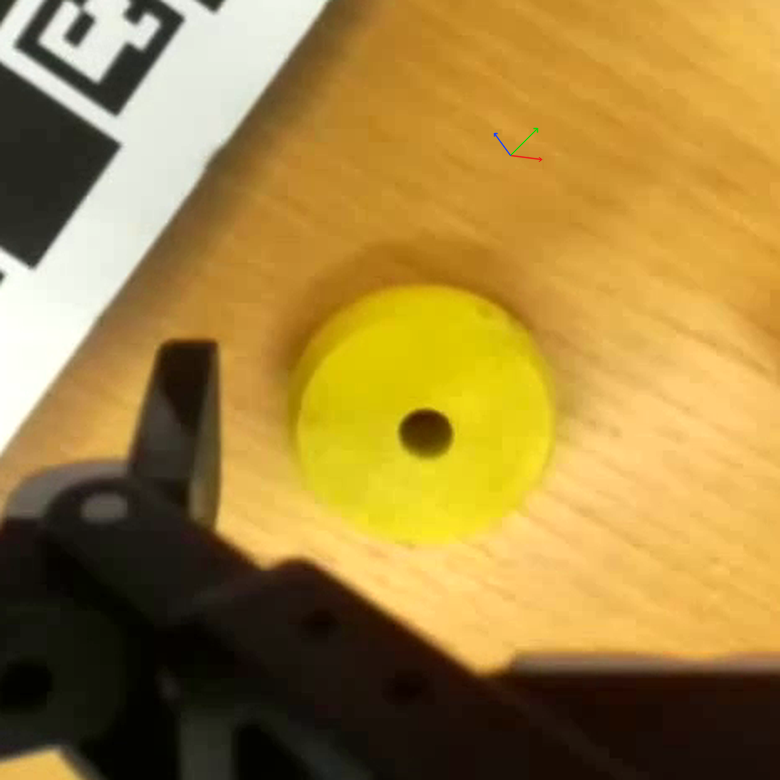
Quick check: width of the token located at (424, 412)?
approximately 35 mm
